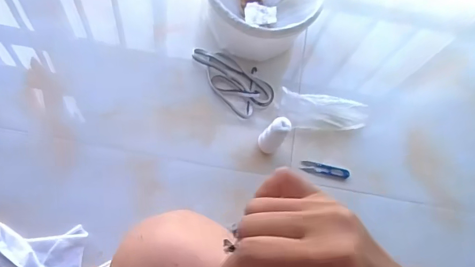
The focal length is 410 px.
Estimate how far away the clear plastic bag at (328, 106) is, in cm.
85.1
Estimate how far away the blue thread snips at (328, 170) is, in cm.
84.9
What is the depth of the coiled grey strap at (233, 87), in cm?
86.1
